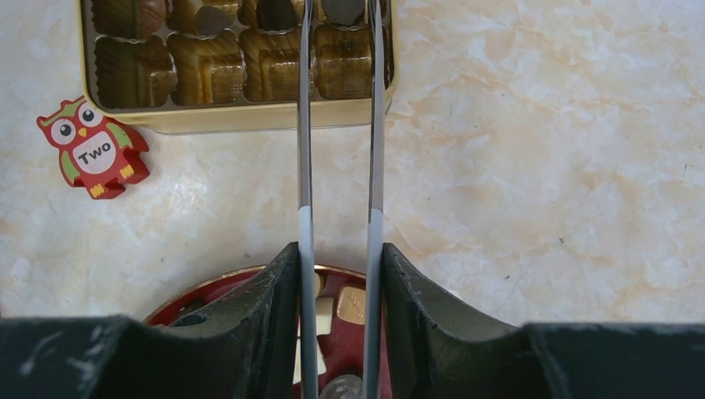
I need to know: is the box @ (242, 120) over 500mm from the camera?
no
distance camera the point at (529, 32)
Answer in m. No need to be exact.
0.25m
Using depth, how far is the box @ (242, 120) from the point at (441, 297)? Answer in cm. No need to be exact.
19cm
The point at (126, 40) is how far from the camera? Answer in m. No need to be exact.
0.22m
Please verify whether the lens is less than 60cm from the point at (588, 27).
yes
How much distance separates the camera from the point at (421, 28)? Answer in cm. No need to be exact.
26cm
